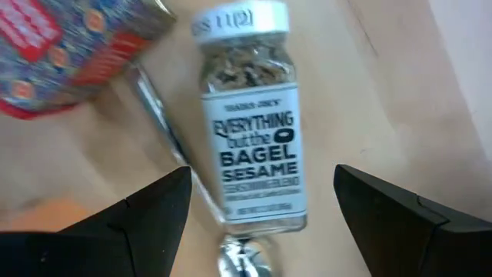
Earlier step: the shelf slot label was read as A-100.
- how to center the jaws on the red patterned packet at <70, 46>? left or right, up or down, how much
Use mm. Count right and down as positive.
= -81, -55
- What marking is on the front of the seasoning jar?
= It has a pale label with large dark lettering that includes the words "Bagel Sesame".
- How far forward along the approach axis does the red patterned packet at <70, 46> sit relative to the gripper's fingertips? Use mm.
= 11
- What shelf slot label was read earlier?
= A-100
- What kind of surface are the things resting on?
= They are resting on a plain, light beige or tan surface.
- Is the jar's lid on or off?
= The lid is on the jar.
